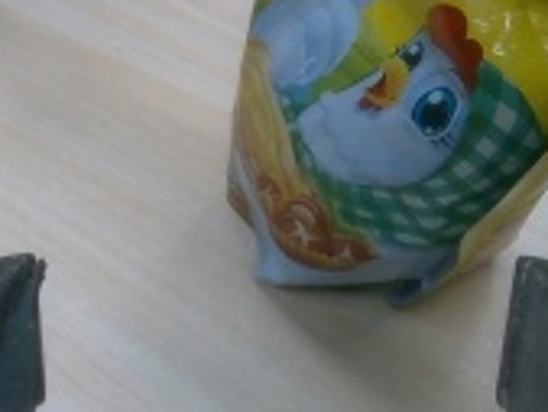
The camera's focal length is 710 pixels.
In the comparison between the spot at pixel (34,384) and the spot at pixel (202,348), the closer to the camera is the spot at pixel (34,384).
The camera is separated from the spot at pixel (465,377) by 0.19 meters.
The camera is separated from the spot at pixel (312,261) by 0.19 meters.
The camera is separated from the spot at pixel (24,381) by 0.09 meters.
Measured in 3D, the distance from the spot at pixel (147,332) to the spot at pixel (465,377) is 0.09 meters.
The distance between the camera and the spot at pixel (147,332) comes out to 0.20 meters.
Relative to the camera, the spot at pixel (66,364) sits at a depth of 0.19 meters.
